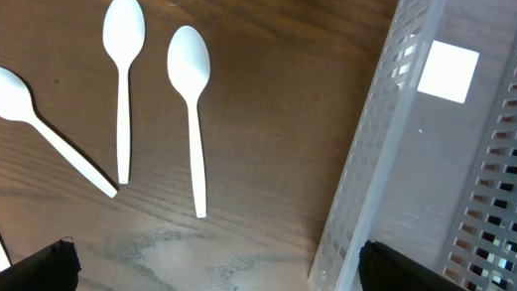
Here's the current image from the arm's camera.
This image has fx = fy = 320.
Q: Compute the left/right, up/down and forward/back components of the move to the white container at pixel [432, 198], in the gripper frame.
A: 19.0 centimetres right; 9.2 centimetres down; 16.1 centimetres forward
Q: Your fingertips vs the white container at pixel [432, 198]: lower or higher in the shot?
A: Lower
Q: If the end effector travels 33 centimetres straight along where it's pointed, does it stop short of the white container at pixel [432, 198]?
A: No
